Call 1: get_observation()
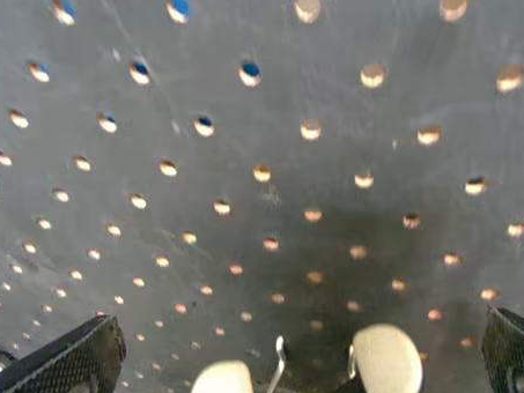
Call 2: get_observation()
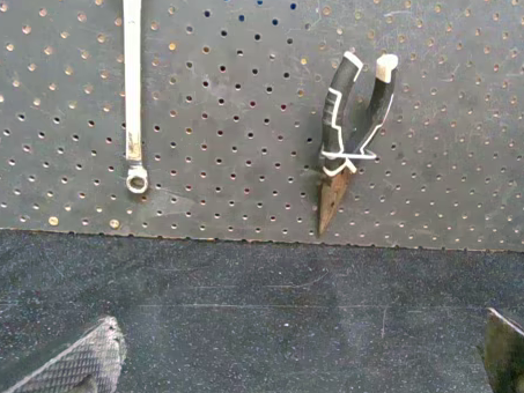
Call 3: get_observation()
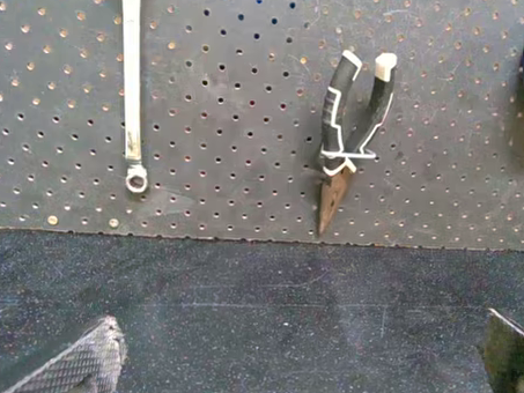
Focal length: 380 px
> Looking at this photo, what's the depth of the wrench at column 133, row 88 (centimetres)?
30.5 cm
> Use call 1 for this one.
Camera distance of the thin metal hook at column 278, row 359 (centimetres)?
15.8 cm
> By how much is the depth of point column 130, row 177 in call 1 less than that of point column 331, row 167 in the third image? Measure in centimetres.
20.2 cm
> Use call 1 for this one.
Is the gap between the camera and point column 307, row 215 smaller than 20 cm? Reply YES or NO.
YES
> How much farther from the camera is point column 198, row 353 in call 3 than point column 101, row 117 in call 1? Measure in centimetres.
16.3 cm
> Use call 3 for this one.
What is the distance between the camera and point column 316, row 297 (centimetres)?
31.3 cm
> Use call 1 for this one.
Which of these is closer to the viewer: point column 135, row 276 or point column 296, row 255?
point column 296, row 255
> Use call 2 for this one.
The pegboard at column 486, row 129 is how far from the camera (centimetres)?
33.1 cm
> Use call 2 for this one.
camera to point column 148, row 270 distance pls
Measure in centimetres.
32.6 cm
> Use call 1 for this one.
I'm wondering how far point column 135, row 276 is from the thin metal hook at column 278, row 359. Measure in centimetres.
6.8 cm
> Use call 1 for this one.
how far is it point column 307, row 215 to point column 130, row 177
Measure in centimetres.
5.1 cm
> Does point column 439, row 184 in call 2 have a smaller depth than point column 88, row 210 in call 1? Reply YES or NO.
NO
